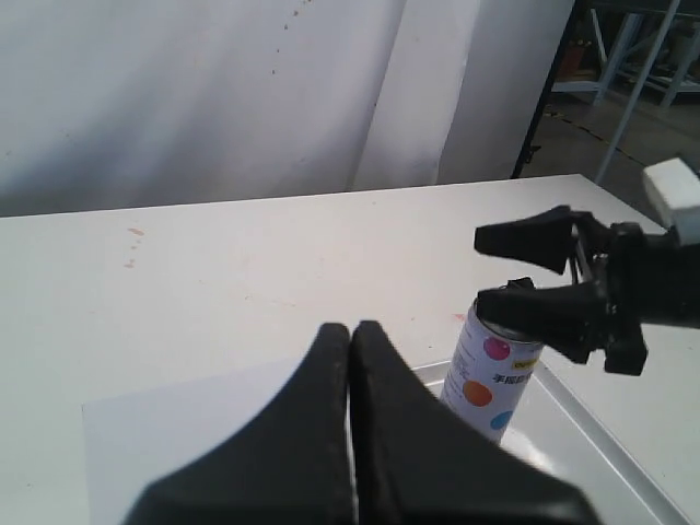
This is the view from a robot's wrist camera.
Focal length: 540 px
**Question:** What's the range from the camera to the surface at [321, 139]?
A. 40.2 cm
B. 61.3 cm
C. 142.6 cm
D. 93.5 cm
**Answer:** D. 93.5 cm

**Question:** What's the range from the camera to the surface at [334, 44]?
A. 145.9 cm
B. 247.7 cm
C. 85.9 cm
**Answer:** C. 85.9 cm

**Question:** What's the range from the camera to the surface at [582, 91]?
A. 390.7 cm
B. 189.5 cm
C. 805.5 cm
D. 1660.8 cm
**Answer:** A. 390.7 cm

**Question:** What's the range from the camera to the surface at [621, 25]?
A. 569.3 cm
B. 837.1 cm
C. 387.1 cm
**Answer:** C. 387.1 cm

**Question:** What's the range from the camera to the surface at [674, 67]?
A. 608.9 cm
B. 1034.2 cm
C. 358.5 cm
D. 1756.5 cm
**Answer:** C. 358.5 cm

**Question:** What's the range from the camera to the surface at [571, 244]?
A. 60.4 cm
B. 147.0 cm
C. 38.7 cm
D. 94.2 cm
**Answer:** C. 38.7 cm

